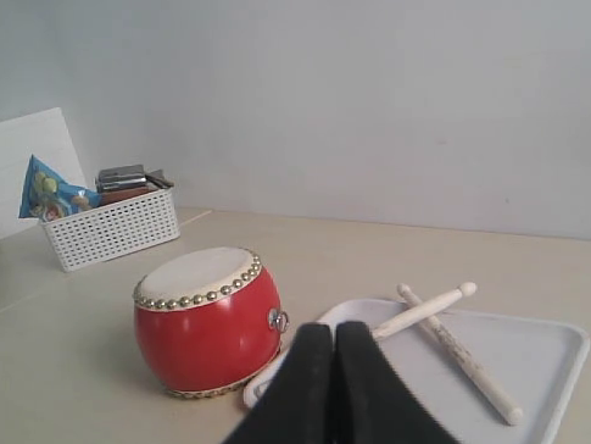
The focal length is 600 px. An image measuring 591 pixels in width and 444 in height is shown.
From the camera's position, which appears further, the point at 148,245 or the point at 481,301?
the point at 148,245

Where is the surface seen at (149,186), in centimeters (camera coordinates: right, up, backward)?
(-25.5, 6.3, -106.6)

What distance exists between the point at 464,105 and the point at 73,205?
636 millimetres

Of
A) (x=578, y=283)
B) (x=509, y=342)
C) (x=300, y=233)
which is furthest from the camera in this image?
(x=300, y=233)

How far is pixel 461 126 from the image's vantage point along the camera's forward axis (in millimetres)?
710

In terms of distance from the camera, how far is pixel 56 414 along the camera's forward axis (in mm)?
588

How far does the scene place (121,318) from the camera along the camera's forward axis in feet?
2.484

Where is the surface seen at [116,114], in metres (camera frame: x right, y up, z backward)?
(-0.343, 0.208, -1.170)

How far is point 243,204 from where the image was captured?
1.040 metres

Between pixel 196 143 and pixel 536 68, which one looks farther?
pixel 196 143

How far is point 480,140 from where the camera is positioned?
70.1 centimetres

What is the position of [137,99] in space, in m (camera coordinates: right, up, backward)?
(-0.289, 0.225, -1.111)

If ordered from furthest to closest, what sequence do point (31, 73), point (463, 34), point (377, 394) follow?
point (31, 73) > point (463, 34) > point (377, 394)

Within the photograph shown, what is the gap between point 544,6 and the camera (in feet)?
1.958

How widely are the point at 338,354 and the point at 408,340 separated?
0.476m

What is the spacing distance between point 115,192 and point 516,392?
0.769 meters

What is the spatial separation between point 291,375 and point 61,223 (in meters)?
0.943

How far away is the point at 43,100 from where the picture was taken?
1.320 meters

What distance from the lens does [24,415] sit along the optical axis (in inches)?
23.53

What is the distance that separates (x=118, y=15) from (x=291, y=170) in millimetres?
420

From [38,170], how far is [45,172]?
12 mm

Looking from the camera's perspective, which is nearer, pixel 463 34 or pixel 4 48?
pixel 463 34

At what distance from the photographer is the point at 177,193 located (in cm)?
115.5
